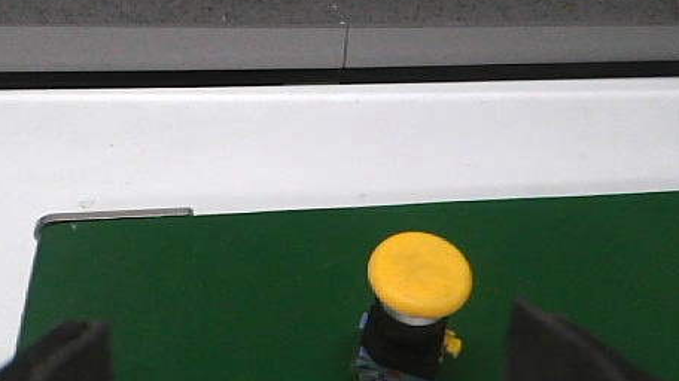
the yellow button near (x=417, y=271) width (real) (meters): 0.04
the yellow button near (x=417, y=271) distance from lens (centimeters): 27
